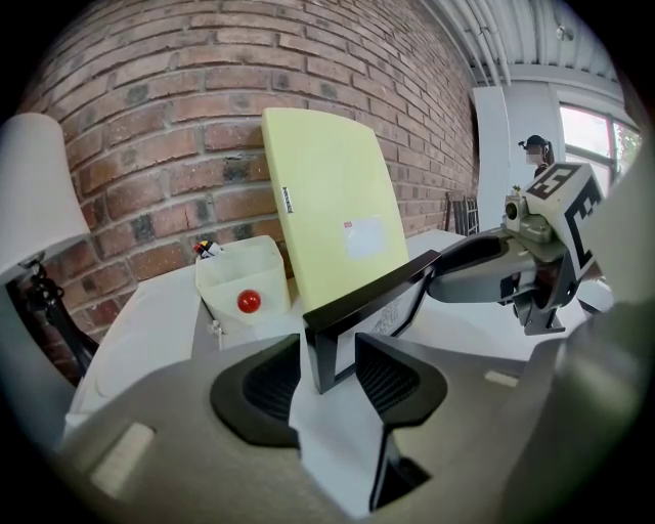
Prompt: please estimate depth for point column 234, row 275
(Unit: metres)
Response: about 0.22 metres

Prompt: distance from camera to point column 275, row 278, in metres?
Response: about 0.20 metres

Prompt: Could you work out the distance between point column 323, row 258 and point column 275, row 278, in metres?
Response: about 0.07 metres

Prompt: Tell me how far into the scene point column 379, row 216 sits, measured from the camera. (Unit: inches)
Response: about 10 inches

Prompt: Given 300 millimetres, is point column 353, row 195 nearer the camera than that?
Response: yes

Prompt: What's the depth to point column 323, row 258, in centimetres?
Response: about 21 centimetres

